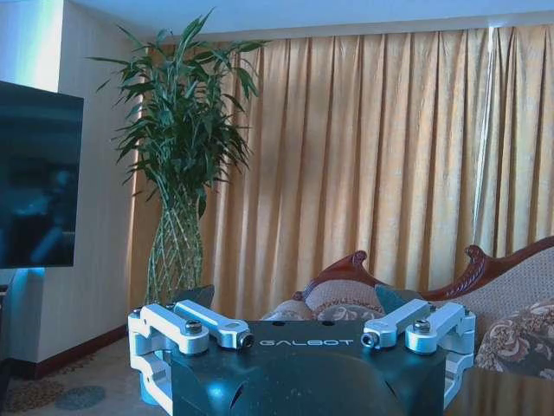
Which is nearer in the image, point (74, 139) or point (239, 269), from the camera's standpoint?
point (74, 139)

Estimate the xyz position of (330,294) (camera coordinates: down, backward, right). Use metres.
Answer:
(0.418, -1.755, 0.267)

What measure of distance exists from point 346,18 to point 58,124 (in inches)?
70.60

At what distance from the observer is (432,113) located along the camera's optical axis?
2261mm

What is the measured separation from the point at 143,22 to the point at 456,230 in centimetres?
248.9

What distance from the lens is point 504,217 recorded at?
7.099ft

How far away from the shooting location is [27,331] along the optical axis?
203.0 cm

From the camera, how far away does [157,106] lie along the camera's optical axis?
6.049 feet

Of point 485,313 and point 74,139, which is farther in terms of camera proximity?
point 74,139

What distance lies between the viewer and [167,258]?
1.900m

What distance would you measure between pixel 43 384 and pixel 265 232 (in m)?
1.630

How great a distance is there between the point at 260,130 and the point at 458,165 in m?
1.376

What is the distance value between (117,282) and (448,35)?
9.730 ft

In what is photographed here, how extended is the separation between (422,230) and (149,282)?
1743mm

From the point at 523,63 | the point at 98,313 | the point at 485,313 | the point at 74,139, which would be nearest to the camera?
the point at 485,313

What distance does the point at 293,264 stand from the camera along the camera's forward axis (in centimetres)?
250.0

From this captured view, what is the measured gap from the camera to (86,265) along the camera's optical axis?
92.12 inches

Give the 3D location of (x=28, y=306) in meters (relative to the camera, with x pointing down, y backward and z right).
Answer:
(0.561, -2.029, -1.497)

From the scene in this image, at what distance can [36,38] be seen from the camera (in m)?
2.052

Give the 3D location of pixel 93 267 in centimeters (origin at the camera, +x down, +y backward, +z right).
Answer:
(38.5, -240.1, -130.6)

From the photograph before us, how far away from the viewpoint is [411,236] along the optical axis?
228.0 cm

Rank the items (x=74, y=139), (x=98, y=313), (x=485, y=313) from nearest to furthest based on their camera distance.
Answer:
(x=485, y=313) → (x=74, y=139) → (x=98, y=313)

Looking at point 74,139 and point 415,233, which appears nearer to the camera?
point 74,139
